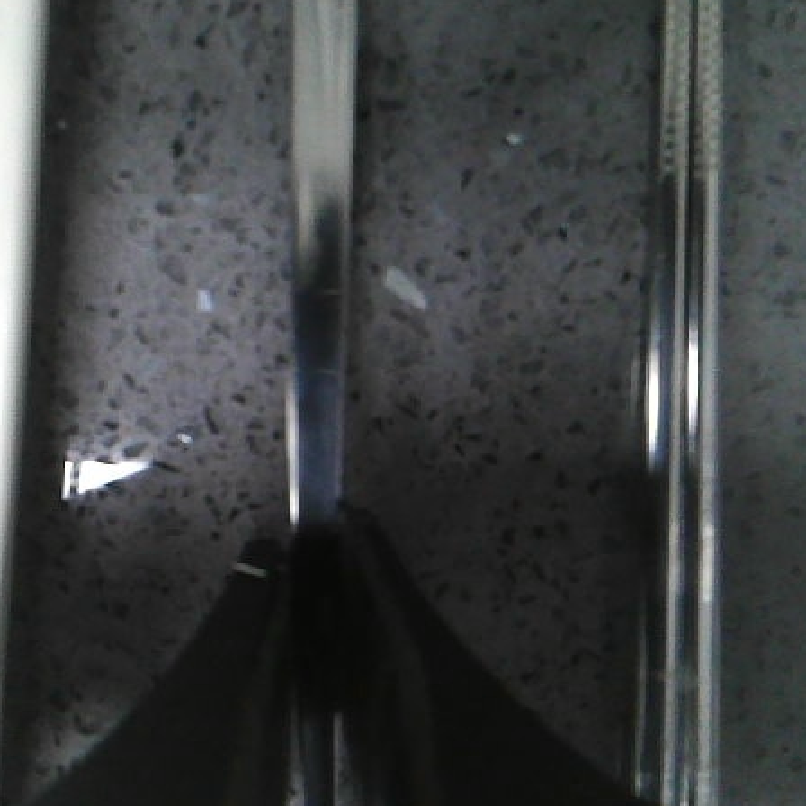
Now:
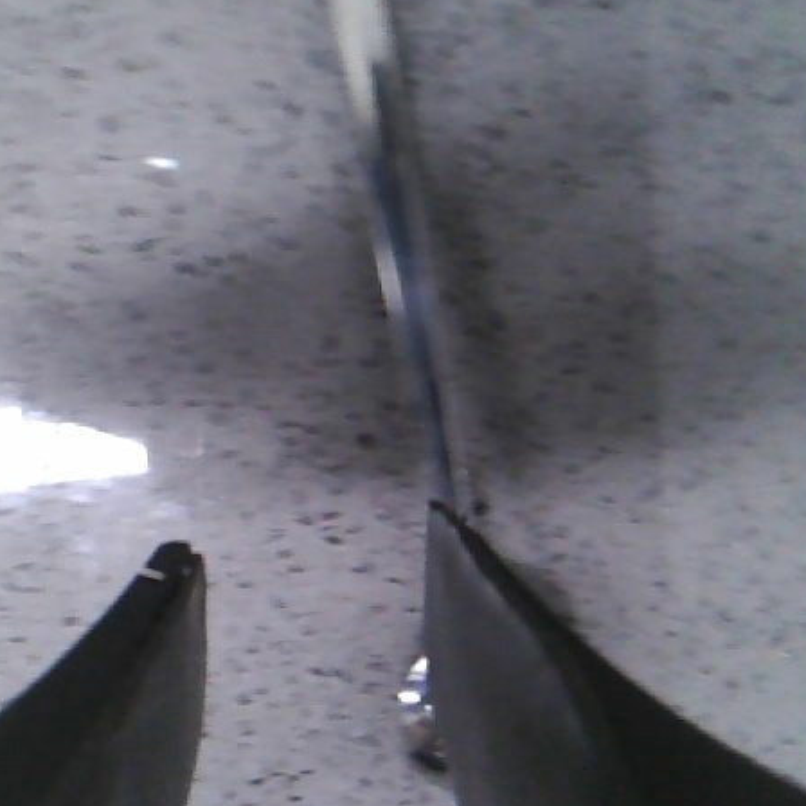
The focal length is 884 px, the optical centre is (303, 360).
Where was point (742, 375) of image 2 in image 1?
out of view
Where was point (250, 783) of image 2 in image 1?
out of view
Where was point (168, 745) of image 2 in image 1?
on the gripper
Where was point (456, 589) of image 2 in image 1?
on the gripper
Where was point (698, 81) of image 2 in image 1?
out of view
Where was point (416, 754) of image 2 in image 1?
out of view
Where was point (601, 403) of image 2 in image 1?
out of view
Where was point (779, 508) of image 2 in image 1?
out of view
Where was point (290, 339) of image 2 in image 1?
out of view
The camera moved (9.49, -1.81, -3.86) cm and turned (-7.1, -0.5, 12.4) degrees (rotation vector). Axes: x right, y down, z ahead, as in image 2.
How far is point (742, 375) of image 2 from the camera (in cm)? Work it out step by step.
Same point in image 1: out of view, so can't triangulate
Depth ≈ 17.4 cm
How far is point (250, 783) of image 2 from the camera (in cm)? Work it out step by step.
Same point in image 1: out of view, so can't triangulate
Depth ≈ 18.5 cm
